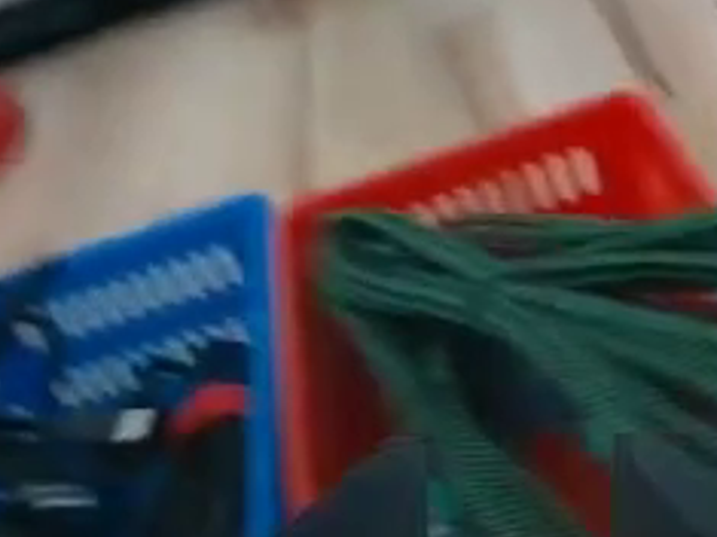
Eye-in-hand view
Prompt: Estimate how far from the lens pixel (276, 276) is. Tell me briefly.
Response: In camera coordinates, pixel (276, 276) has a depth of 0.27 m.

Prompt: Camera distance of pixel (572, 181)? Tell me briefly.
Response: Along the camera's viewing axis, pixel (572, 181) is 0.29 m out.

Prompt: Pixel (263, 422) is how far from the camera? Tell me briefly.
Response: The camera depth at pixel (263, 422) is 0.23 m.

